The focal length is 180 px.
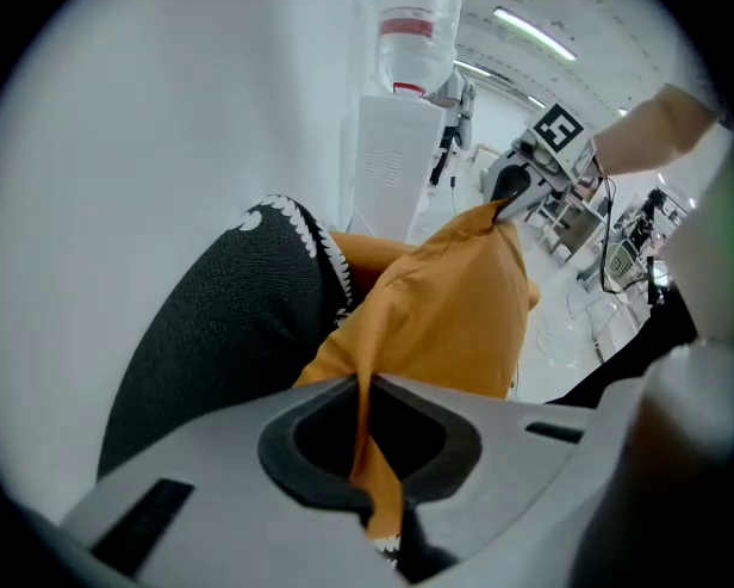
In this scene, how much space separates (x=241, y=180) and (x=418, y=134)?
1.877ft

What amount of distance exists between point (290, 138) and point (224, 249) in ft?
0.972

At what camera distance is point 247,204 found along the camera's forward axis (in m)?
0.235

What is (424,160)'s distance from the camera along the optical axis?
52.3 cm

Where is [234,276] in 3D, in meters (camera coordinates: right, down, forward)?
(-0.163, -0.021, 0.190)

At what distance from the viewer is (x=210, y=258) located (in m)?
0.172

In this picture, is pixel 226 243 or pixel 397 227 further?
pixel 397 227

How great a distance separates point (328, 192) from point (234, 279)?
0.583 m

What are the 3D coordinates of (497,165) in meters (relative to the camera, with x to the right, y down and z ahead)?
(0.205, -0.198, 0.205)

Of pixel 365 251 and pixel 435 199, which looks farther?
pixel 435 199

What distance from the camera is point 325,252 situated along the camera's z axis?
1.165 feet

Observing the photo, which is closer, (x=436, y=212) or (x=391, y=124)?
(x=391, y=124)

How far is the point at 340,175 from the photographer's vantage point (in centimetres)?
75.2

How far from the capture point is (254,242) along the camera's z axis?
0.700 ft

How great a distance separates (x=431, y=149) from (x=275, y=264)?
2.030 feet

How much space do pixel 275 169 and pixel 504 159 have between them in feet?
1.323

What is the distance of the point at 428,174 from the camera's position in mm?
588

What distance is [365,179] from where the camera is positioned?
2.220ft

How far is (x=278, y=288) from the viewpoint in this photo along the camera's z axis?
250mm

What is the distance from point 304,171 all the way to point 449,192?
2.631 meters

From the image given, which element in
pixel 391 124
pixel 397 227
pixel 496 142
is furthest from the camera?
pixel 496 142

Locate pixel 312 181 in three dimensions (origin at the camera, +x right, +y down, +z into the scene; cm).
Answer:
(-16.2, -33.5, 46.8)

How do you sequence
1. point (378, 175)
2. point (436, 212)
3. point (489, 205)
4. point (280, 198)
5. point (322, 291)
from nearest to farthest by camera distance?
point (489, 205), point (280, 198), point (322, 291), point (378, 175), point (436, 212)
